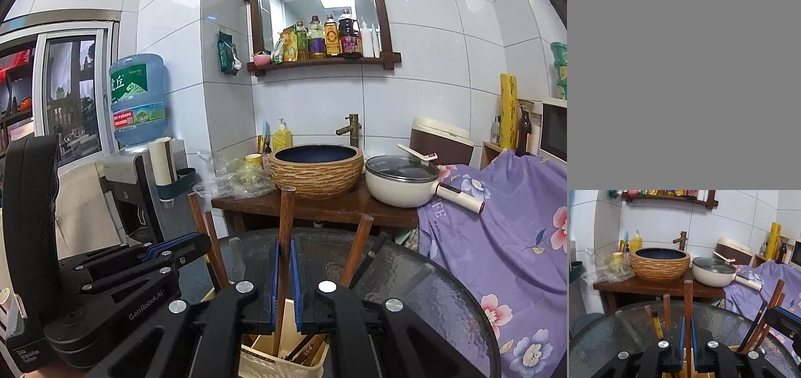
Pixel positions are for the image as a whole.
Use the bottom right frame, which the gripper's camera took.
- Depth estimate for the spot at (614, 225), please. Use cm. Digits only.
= 82.4
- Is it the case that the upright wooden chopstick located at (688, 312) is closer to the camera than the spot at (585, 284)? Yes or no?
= Yes.
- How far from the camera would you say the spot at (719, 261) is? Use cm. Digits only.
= 86.0
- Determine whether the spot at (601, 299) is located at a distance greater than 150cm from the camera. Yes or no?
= No.
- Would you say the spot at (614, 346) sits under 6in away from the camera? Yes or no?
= No.
